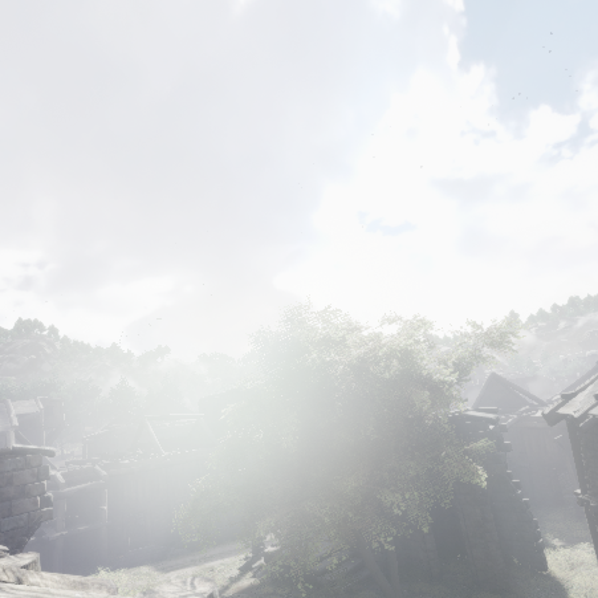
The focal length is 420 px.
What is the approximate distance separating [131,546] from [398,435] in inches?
963

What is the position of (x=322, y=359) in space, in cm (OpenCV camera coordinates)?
(64, 173, 1155)

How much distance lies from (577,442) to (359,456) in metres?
7.65

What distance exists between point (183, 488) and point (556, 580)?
23.2 metres

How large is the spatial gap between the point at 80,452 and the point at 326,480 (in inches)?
2600

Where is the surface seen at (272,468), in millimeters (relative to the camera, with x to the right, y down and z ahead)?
(-941, 6014, 14689)

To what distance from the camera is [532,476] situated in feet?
95.0

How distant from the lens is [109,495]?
27588mm

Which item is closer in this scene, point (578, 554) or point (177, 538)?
point (578, 554)

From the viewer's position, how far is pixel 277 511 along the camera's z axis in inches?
445

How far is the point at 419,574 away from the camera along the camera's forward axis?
18164 mm

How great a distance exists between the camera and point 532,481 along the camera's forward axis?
28899mm

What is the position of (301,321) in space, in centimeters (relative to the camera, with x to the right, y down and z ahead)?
(8, 91, 1560)

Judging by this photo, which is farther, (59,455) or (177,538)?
(59,455)

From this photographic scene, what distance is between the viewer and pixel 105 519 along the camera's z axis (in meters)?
25.1

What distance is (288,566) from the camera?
65.0 ft

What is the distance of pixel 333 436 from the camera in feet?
43.0

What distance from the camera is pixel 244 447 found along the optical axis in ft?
44.3

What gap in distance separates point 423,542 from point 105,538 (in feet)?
60.5

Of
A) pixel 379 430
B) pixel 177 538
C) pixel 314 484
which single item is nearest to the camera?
pixel 314 484

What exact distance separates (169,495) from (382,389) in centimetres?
2386

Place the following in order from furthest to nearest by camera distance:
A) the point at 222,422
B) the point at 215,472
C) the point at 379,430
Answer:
the point at 222,422 → the point at 215,472 → the point at 379,430

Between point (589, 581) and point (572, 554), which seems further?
point (572, 554)
